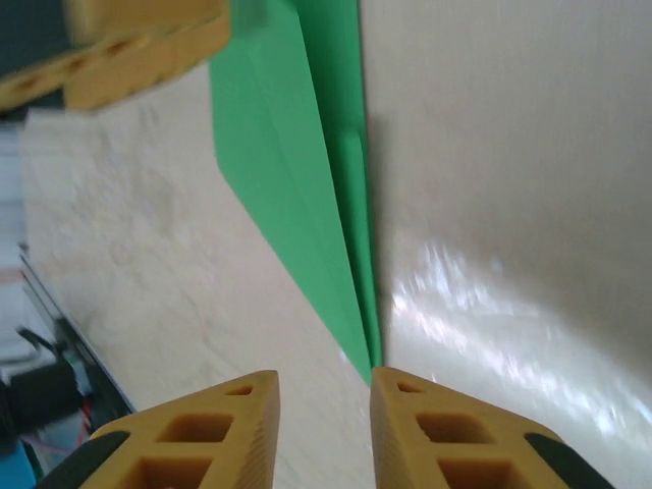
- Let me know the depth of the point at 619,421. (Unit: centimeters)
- The depth is 10.1 centimeters.
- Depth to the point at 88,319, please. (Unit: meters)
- The depth is 0.421 meters.
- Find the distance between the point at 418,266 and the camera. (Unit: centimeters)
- I'd estimate 13.6 centimeters.
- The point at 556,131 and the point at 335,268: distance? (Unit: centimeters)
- About 8.9 centimeters.
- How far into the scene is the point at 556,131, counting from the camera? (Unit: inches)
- Roughly 4.0 inches from the viewpoint.
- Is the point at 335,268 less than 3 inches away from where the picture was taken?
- no
